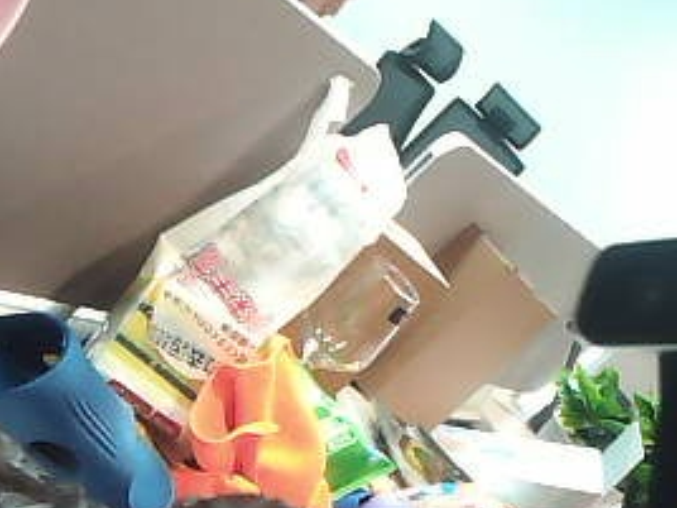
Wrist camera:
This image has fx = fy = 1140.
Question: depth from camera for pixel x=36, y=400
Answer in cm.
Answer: About 73.6 cm

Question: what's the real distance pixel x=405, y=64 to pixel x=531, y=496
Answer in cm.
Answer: About 229.3 cm

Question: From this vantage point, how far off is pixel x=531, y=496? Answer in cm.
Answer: About 143.1 cm

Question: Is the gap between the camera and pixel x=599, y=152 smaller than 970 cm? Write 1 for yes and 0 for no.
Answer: 1

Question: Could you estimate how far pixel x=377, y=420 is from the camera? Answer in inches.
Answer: About 52.0 in

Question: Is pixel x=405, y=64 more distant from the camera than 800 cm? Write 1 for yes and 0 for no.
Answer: 0

